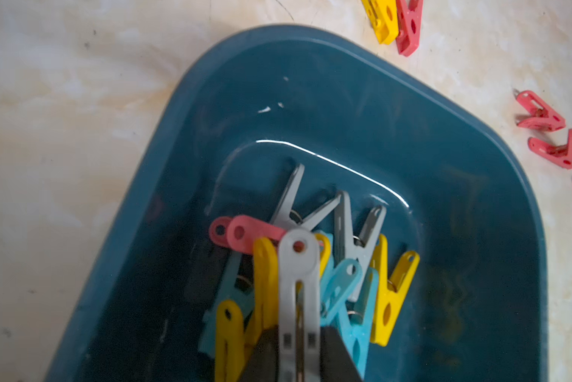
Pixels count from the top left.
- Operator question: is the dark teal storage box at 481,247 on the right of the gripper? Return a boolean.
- True
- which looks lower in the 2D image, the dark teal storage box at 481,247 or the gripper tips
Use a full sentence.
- In the 2D image, the gripper tips appear lower than the dark teal storage box at 481,247.
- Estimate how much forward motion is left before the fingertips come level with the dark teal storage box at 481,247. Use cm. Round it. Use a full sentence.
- To be level with the dark teal storage box at 481,247, the gripper must still advance 5cm.
